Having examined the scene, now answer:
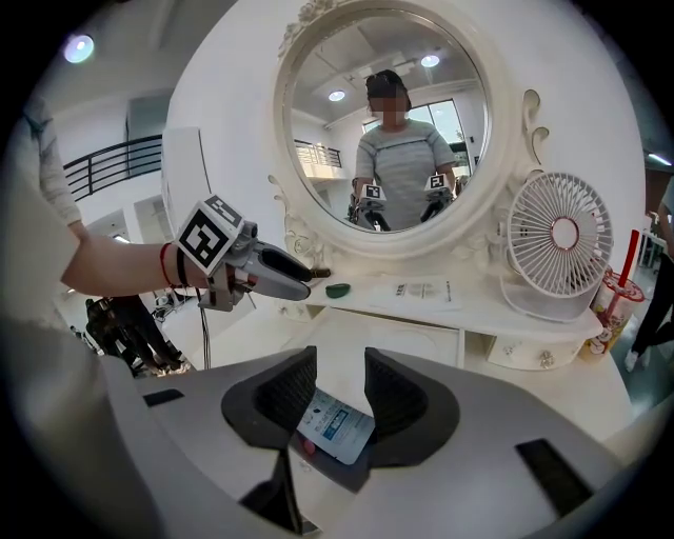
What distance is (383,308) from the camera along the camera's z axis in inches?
10.13

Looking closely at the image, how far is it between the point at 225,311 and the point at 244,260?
0.100 metres

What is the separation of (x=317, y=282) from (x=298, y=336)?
183mm

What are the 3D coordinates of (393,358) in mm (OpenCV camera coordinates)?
(32, 53, 85)

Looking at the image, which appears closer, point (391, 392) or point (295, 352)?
point (391, 392)

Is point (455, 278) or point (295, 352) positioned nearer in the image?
point (295, 352)

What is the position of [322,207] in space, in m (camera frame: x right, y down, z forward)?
(-0.045, -0.162, 0.396)

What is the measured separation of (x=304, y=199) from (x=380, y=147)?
57.4 cm

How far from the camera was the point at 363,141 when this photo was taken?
27.08 inches

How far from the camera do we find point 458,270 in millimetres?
258

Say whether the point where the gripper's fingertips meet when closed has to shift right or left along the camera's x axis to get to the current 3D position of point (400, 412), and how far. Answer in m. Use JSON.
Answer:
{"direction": "right", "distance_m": 0.039}

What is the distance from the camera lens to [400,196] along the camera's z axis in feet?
2.336

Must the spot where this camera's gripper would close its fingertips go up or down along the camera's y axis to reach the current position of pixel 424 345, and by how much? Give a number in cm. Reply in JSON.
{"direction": "down", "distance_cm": 4.9}

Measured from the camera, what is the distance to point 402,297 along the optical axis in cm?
26.6

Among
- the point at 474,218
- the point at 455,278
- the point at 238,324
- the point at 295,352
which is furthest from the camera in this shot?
the point at 238,324

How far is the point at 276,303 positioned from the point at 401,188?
739mm

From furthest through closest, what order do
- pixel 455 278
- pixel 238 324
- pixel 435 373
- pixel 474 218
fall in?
pixel 238 324 → pixel 455 278 → pixel 474 218 → pixel 435 373

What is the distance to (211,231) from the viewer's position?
14.8 centimetres

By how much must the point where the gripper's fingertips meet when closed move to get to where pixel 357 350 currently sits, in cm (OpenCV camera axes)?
(3.2, 6.3, 10.7)

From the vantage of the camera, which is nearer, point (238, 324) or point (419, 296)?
point (419, 296)

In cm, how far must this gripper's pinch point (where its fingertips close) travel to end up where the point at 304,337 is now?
17.3

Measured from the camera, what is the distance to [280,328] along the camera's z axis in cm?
41.6

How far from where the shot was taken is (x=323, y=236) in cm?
39.1

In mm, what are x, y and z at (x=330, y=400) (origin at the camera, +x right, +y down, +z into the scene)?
(-14, 186, 188)

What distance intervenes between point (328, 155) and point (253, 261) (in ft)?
19.399

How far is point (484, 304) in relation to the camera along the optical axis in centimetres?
18.6

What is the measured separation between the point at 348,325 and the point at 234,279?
7.54 inches
